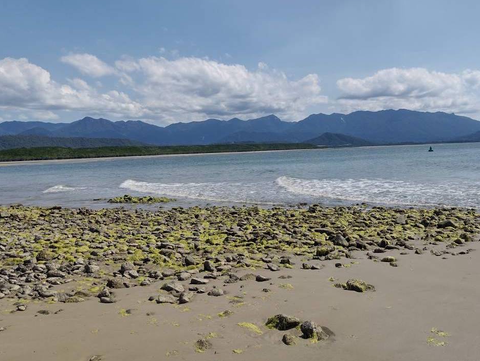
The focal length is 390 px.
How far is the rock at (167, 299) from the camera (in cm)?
674.2
